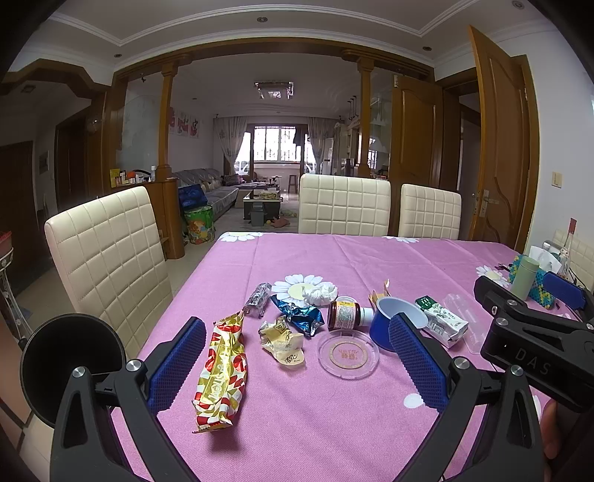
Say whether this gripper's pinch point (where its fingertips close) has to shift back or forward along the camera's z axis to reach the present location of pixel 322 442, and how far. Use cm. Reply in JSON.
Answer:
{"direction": "forward", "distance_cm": 4.1}

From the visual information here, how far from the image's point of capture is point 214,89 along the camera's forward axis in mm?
3248

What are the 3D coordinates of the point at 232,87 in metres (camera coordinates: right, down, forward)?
(-1.187, -3.021, 3.269)

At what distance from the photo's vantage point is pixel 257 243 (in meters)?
0.682

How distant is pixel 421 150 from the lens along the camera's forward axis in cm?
183.6

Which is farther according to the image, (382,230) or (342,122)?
(342,122)

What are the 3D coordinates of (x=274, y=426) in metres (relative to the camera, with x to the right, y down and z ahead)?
(-0.025, 0.185, 0.190)

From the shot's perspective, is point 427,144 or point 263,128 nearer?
point 427,144

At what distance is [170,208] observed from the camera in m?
2.080

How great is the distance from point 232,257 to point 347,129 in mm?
4837

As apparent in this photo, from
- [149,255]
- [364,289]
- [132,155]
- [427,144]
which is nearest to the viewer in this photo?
[364,289]

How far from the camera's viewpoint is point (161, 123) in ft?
5.796

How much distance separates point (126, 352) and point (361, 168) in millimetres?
2244

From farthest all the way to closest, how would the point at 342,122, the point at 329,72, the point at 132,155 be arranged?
the point at 342,122
the point at 329,72
the point at 132,155

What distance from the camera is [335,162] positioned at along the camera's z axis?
505.8cm

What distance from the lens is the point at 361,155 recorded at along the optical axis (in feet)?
6.682

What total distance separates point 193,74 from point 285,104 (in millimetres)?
2455

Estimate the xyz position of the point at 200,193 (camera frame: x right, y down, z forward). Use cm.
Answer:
(-126.9, -77.1, 273.2)

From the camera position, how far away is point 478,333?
0.309 m

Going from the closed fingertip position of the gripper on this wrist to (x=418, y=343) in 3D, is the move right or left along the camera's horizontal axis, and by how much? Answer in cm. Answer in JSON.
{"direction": "right", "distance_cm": 5.1}

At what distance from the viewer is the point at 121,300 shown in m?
0.460

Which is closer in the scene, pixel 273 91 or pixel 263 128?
pixel 273 91

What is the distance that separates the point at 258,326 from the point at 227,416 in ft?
0.599

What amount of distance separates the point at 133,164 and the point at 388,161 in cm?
294.0

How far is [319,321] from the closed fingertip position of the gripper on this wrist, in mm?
223

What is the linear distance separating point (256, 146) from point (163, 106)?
366.2 centimetres

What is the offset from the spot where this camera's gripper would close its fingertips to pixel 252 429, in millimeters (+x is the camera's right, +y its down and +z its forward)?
(-47, 152, 52)
